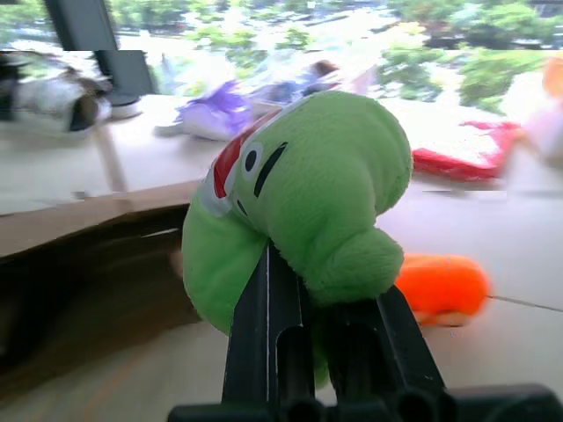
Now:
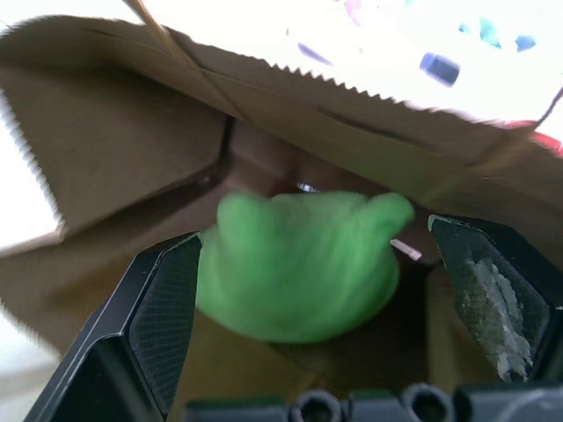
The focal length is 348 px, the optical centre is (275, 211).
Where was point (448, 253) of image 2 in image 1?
on the gripper
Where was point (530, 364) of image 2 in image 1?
on the gripper
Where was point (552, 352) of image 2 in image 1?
on the gripper
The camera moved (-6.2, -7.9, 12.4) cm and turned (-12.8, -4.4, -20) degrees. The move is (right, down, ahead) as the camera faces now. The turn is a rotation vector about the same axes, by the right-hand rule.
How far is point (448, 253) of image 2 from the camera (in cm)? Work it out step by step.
Match in image 1: it moves with the camera, so can't triangulate
Depth by eye ≈ 9.1 cm
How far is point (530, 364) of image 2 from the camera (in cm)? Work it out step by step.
Match in image 1: it moves with the camera, so can't triangulate
Depth by eye ≈ 6.2 cm
